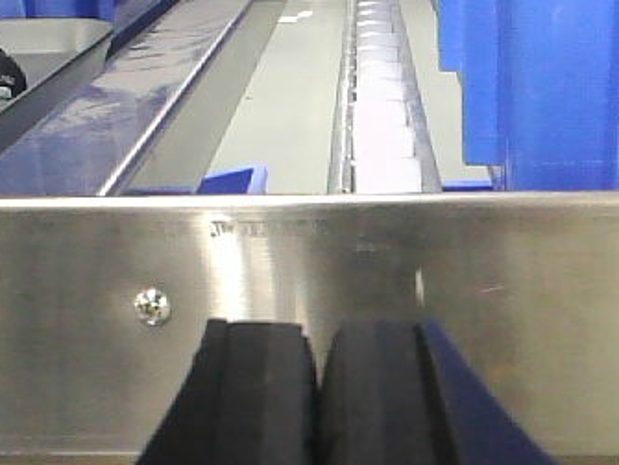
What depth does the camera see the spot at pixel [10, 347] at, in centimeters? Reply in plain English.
In this image, the depth of the spot at pixel [10, 347] is roughly 23.0 centimeters.
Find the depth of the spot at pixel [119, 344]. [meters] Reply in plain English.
The spot at pixel [119, 344] lies at roughly 0.228 meters from the camera.
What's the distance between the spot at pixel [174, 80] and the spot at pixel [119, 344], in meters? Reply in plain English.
Measured in 3D, the distance from the spot at pixel [174, 80] to the spot at pixel [119, 344] is 0.138 meters.
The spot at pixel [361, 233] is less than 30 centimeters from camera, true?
Yes.
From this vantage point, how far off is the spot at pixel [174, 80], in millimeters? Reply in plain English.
The depth of the spot at pixel [174, 80] is 337 millimeters.
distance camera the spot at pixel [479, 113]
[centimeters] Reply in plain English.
The spot at pixel [479, 113] has a depth from the camera of 25.6 centimeters.
